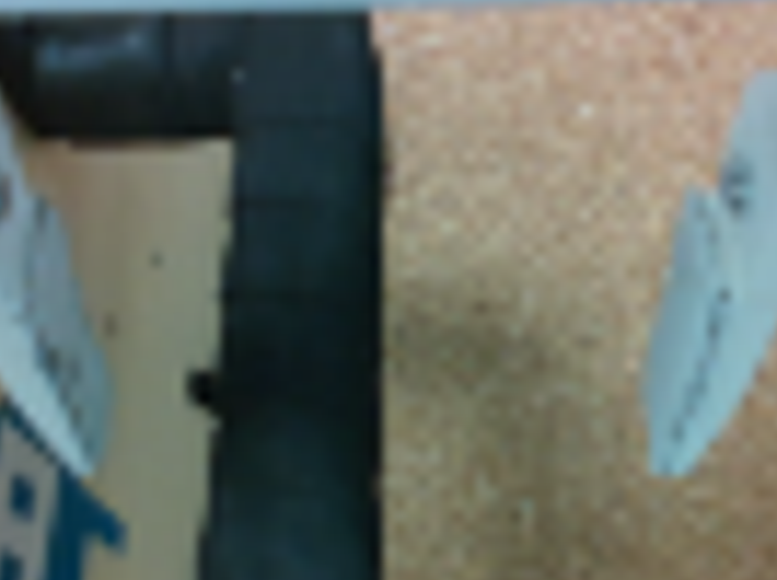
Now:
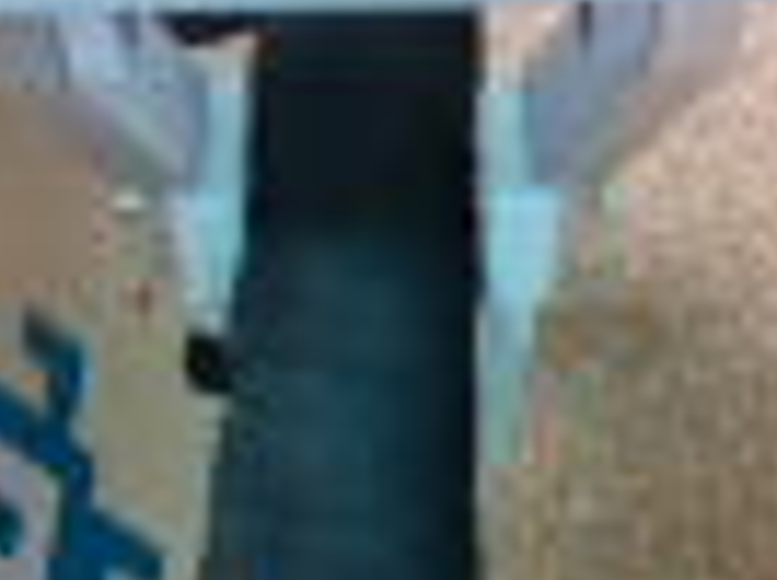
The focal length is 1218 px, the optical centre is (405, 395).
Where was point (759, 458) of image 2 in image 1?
[617, 451]
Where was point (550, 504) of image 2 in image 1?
[449, 486]
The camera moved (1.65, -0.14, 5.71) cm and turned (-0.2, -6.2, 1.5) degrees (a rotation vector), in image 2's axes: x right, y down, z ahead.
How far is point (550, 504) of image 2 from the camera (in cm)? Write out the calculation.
Match in image 1: (449, 486)
Lens distortion: small
Corrected for the turn = (449, 486) rotated by (0.2, 6.2, -1.5) degrees = (584, 480)
Disparity in x = 584 − 550 = 34 px
Pixels from centre = 584 − 405 = 179 px
Depth = (focal length × move right − pixels from centre × move ahead) ÷ disparity = (1218 × 1.65 − 179 × 5.71) ÷ 34 = (2009.7 − 1022.09) ÷ 34 = 987.61 ÷ 34 = 29.0 cm
